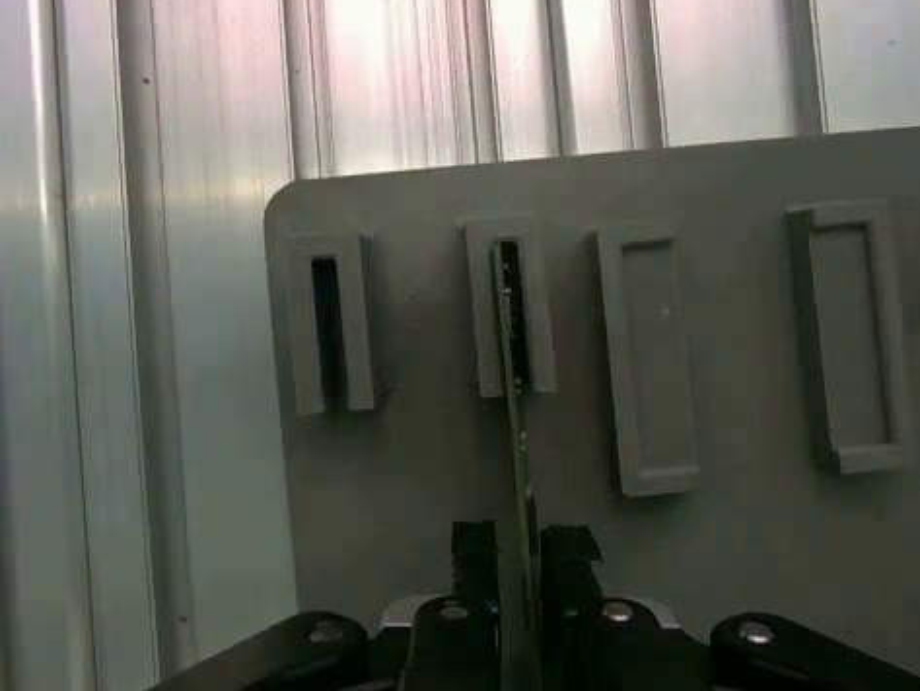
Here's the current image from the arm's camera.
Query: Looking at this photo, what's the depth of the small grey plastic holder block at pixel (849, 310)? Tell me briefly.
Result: About 7 in.
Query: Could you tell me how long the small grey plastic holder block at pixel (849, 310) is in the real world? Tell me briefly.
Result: Approximately 2 in.
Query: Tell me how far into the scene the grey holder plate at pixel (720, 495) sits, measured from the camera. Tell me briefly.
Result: Around 7 in.
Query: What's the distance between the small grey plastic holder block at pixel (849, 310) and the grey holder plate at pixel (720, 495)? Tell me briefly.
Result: Estimated: 2 in.
